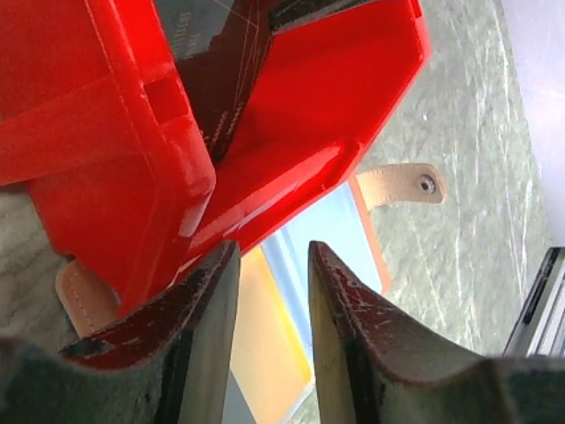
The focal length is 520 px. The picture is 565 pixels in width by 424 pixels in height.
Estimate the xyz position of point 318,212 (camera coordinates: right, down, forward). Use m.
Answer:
(0.016, 0.000, 0.231)

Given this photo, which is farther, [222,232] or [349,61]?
[349,61]

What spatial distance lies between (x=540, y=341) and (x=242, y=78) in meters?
0.48

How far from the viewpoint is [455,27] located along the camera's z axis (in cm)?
41.6

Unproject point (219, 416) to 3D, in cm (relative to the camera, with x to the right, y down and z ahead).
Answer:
(-1.4, 4.6, 11.9)

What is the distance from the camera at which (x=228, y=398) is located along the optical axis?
182 mm

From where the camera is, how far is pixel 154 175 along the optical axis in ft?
0.29

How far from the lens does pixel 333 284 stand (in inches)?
4.21

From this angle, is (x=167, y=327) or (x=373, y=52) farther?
(x=373, y=52)

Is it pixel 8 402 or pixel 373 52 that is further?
pixel 373 52

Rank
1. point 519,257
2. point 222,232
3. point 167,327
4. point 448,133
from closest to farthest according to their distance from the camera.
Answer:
point 167,327
point 222,232
point 448,133
point 519,257

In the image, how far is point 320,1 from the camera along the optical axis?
0.11 meters

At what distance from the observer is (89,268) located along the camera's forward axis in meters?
0.14

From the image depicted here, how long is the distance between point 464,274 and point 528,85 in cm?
29.9

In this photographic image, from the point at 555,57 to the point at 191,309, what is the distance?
1.911 ft

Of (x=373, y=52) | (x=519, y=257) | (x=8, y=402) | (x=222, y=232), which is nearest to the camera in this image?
(x=8, y=402)

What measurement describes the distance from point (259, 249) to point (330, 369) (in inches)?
4.38

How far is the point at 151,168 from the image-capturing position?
0.09 meters

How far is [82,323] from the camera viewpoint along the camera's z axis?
5.89 inches

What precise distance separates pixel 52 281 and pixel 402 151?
23.2 cm

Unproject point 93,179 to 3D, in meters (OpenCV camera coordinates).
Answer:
(-0.043, -0.007, 0.118)

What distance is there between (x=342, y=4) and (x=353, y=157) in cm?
7.1

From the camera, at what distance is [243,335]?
7.43 inches
